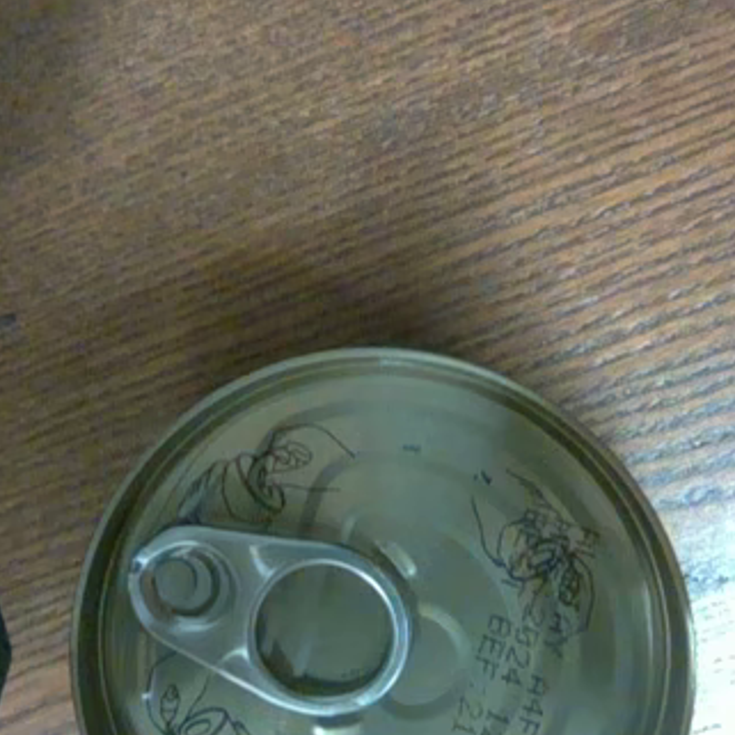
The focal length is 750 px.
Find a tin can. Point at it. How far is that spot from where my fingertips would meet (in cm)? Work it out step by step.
Where the fingertips would meet: pixel (388, 618), depth ≈ 9.5 cm
Tin can: pixel (383, 587), depth ≈ 9.3 cm
Ahead = object depth - fingertip depth = 9.3 - 9.5 = -0.2 cm
Right of the fingertips ≈ -0.1 cm
Down from the fingertips ≈ -0.5 cm
Total distance = sqrt(ahead^2 + right^2 + down^2) = sqrt((-0.2)^2 + (-0.1)^2 + (-0.5)^2) = 0.5 cm
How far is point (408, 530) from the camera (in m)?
0.093
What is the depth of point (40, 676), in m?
0.128
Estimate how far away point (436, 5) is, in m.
0.127
